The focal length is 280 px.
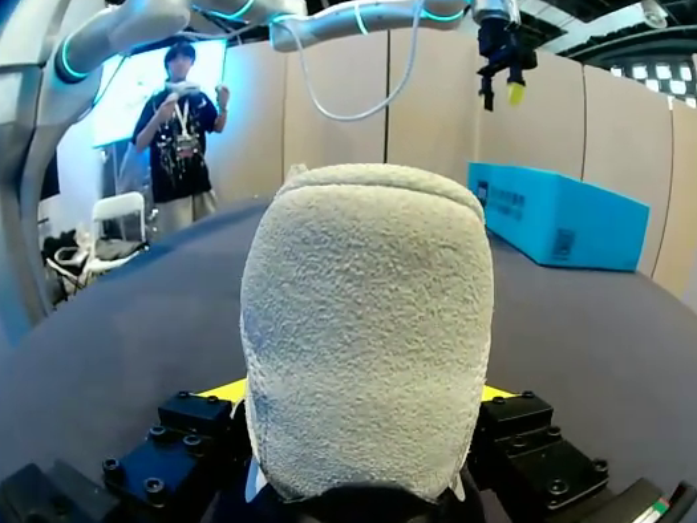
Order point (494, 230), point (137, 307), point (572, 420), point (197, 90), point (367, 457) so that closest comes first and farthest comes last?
1. point (367, 457)
2. point (572, 420)
3. point (137, 307)
4. point (494, 230)
5. point (197, 90)

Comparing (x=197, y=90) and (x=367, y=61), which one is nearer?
(x=197, y=90)

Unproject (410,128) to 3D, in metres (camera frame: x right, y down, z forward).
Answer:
(0.368, -0.809, 1.521)

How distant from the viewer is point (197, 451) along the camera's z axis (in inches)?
2.06

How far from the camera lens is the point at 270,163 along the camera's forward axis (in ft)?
6.057

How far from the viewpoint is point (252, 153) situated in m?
1.801

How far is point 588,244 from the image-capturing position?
33.0 centimetres

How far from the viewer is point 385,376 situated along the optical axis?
56 mm

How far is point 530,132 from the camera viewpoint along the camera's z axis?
4.702ft

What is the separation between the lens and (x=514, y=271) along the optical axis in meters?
0.327

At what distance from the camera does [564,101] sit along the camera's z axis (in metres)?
1.235

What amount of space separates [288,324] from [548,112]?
6.955ft

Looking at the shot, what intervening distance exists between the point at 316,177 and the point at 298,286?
0.085 ft

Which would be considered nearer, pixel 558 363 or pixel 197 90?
pixel 558 363

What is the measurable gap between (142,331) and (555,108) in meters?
2.213

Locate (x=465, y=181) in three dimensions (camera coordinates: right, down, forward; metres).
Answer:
(0.761, -0.537, 1.672)

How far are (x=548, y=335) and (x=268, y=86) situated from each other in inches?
82.19
